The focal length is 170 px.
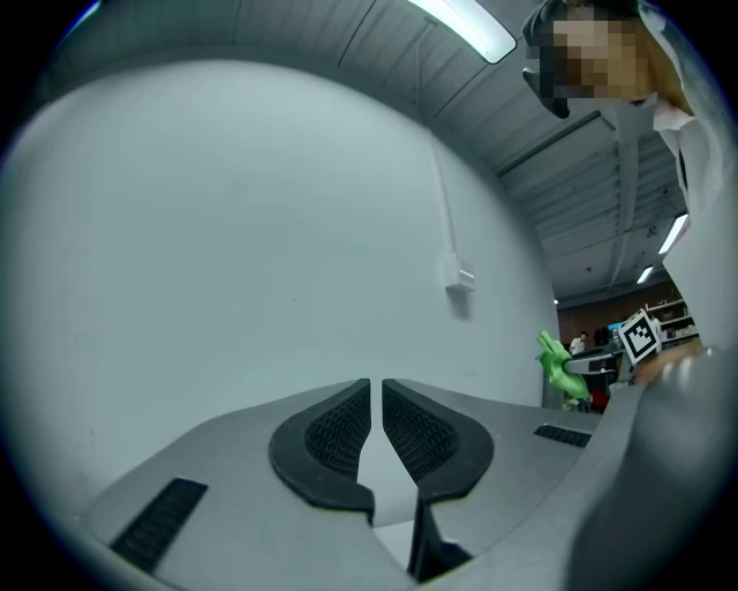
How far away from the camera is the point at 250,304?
0.746 feet

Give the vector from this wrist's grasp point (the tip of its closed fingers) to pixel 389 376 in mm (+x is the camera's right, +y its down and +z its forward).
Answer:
(25, 101, 196)

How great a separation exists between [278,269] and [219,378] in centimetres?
18.5

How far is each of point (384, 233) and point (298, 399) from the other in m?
0.353

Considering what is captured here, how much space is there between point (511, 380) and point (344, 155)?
92.4cm

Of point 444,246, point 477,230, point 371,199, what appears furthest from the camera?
point 477,230

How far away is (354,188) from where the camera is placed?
0.358 metres

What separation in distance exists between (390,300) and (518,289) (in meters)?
0.765

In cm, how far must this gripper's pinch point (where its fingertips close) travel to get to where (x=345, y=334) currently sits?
18.5

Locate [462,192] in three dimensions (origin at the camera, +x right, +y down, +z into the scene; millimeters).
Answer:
(385, -428, 624)

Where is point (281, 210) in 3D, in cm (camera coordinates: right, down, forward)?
(-15.9, -14.8, 27.4)

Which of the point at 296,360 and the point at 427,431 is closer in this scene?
the point at 427,431

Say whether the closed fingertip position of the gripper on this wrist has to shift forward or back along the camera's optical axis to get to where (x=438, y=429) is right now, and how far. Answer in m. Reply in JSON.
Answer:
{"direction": "back", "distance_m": 0.051}

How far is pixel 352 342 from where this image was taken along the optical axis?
0.289 meters

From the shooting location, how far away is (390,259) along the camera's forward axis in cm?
36.2

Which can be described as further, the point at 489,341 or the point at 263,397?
the point at 489,341

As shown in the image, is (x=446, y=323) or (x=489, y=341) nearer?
(x=446, y=323)

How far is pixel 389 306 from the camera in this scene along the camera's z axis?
1.108 feet

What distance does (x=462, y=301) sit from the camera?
0.455 metres

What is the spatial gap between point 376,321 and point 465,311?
286 mm

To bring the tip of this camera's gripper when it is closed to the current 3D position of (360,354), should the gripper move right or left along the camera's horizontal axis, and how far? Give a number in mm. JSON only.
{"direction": "left", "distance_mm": 27}

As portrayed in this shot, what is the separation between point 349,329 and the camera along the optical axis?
29.2 centimetres

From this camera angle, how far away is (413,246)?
0.403 m

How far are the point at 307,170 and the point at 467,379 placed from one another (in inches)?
24.94

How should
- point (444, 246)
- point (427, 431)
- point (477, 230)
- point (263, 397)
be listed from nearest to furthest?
point (427, 431) → point (263, 397) → point (444, 246) → point (477, 230)

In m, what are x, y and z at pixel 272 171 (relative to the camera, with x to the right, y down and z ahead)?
(-0.195, -0.242, 0.276)

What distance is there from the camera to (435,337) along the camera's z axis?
1.242ft
